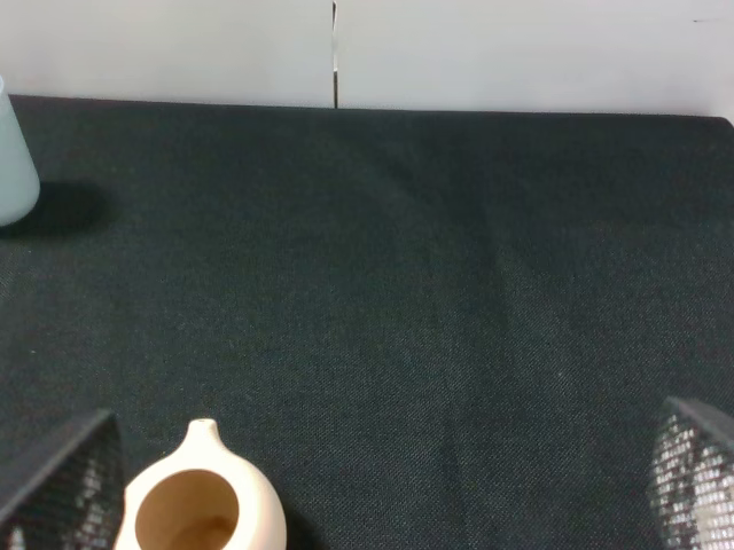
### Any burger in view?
no

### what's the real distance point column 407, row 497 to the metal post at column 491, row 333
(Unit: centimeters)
no metal post in view

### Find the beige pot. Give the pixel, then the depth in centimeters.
column 201, row 511, 36.3 cm

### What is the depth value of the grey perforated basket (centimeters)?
grey perforated basket not found

